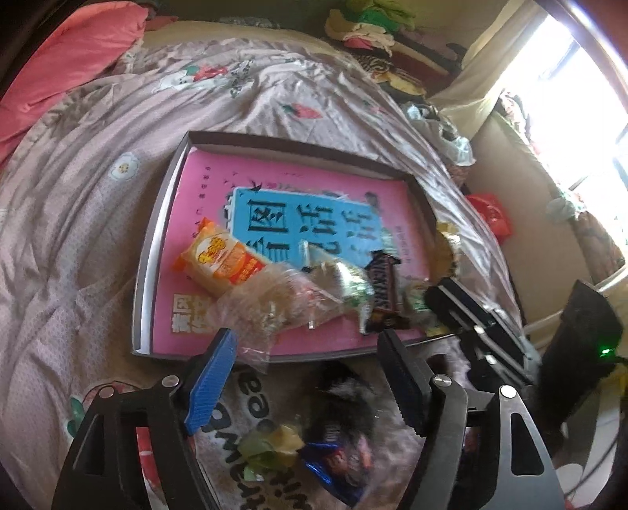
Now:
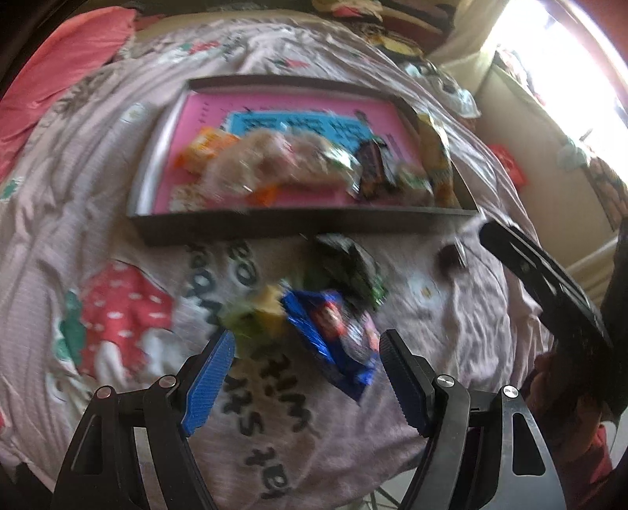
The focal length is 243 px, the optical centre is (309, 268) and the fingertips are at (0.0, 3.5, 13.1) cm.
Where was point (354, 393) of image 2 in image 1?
[350, 503]
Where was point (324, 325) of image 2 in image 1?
[332, 466]
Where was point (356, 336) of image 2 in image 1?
[355, 463]
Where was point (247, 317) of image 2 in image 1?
[266, 453]
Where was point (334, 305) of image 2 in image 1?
[341, 450]
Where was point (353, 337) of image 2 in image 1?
[352, 467]
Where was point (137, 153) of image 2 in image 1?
[128, 235]
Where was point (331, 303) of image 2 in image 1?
[339, 451]
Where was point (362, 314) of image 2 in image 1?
[359, 439]
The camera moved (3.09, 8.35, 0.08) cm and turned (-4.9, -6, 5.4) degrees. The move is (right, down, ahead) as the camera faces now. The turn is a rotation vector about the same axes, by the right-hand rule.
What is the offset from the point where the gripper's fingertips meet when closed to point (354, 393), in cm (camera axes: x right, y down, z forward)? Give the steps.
In image 1: (350, 503)
Lens distortion: too large to triangulate
Depth ≈ 11.4 cm
Right of the camera ≈ 2.4 cm
Down from the camera ≈ 6.6 cm
From the fingertips = (right, down, depth) - fingertips = (2.4, 6.6, 11.4) - (0.0, 3.5, 13.1) = (2.4, 3.1, -1.7) cm
Would the fingertips close on that exact spot? no
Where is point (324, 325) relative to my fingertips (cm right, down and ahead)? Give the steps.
In image 1: (332, 466)
Lens distortion: too large to triangulate
Depth ≈ 12.3 cm
Right of the camera = (x - centre x) * depth / focal length = (324 - 309) * 12.3 / 243 = 0.8 cm
Down from the camera = (y - centre y) * depth / focal length = (325 - 268) * 12.3 / 243 = 2.9 cm
From the fingertips = (right, down, depth) - fingertips = (0.8, 2.9, 12.3) - (0.0, 3.5, 13.1) = (0.8, -0.6, -0.8) cm
Would the fingertips close on that exact spot? yes
